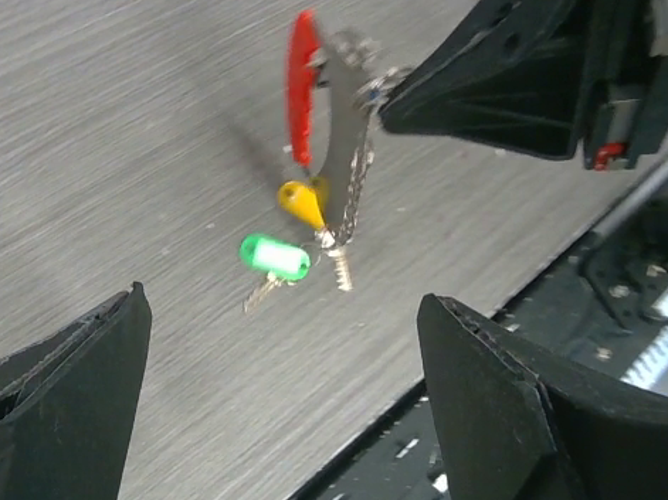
1. Is it a move to the right to line the TCP up with the silver key at [271, 282]?
(a) No
(b) Yes
a
2. What's the forward offset of the silver key at [271, 282] from the fingertips along the tool axis?
(a) 20 centimetres
(b) 30 centimetres
(c) 13 centimetres
c
